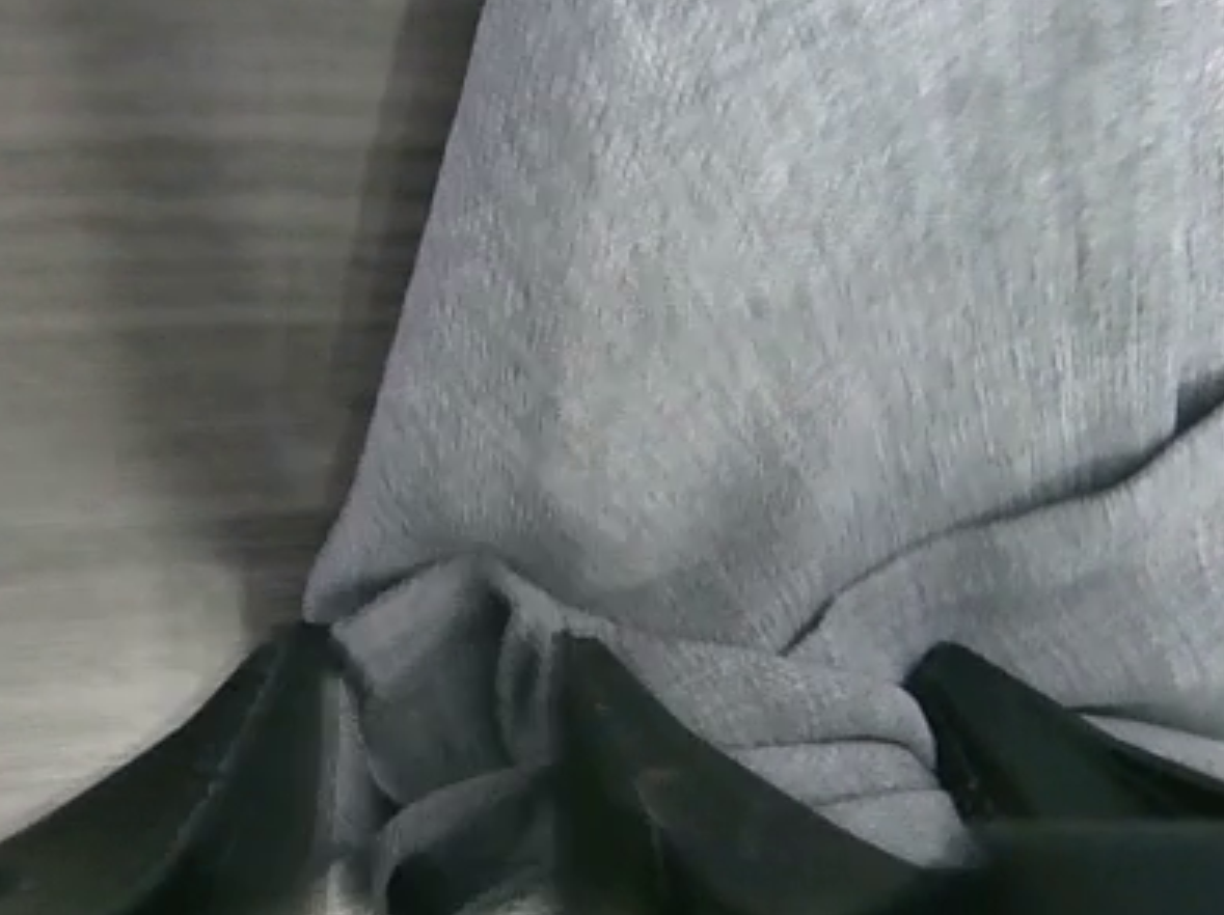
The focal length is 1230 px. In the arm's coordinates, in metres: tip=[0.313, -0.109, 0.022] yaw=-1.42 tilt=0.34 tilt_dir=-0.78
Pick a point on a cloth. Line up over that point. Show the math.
Cloth: at (945, 241)
Spot straight below the gripper: (439, 648)
Offset right in the picture ≈ 0.062 m
Offset up in the picture ≈ 0.043 m
Picture right, in the arm's axes = (cos(yaw), sin(yaw)) = (cos(-1.42), sin(-1.42)) = (0.150, -0.989)
Picture up, in the arm's axes = (-sin(yaw), cos(yaw)) = (0.989, 0.150)
Move = offset right * picture right + offset up * picture up = 0.062 * (0.150, -0.989) + 0.043 * (0.989, 0.150) = (0.052, -0.055) m
Target = tip + move = (0.313, -0.109) + (0.052, -0.055) = (0.365, -0.164) m
Distance to move = sqrt(0.052^2 + (-0.055)^2) = 0.076 m
Lined up before moving (within 0.02 m)? 0.076 >= 0.02, so no
